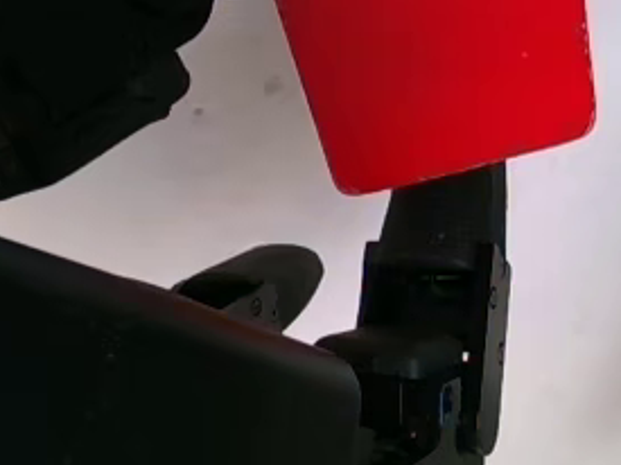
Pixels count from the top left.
Prompt: need distance point (x=249, y=202) to point (x=5, y=229)
I need it in cm. Digits only.
Response: 8.6

Prompt: Between point (x=534, y=423) and point (x=592, y=285), how far is it (cm)? Digits only.
Response: 10.3

Prompt: Next, the distance between point (x=107, y=165) and point (x=206, y=82). I need it in cm. Digits only.
Response: 4.9

